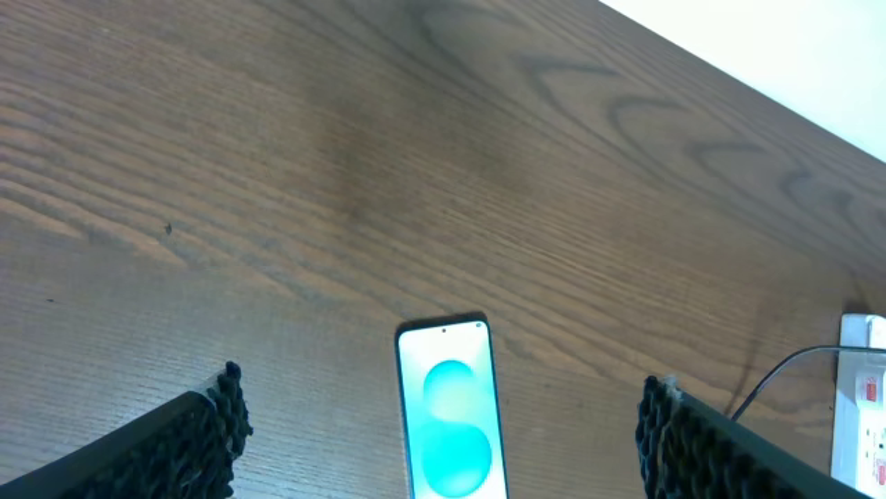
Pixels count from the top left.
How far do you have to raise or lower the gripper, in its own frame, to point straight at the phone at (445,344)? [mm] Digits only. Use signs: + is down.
142
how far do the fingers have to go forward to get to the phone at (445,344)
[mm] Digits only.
205
